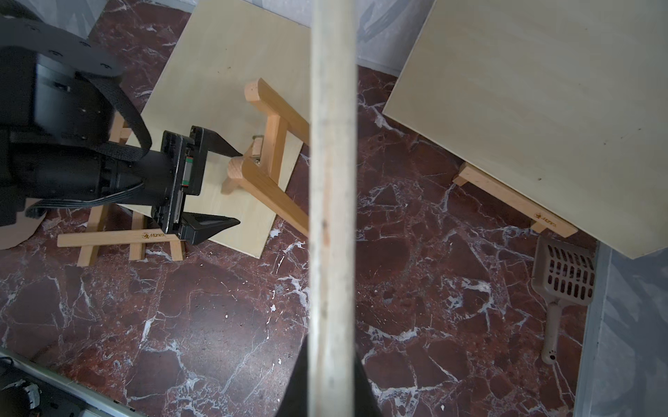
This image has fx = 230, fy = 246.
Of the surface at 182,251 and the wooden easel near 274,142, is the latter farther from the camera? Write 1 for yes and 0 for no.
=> 0
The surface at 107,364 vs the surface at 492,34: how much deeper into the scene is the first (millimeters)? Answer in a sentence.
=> The gap is 110mm.
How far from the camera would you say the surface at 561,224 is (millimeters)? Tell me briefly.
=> Maybe 373mm.
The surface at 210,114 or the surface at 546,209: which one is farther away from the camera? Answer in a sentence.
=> My answer is the surface at 210,114.
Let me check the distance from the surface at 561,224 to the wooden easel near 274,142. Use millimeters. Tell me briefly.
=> Roughly 456mm.
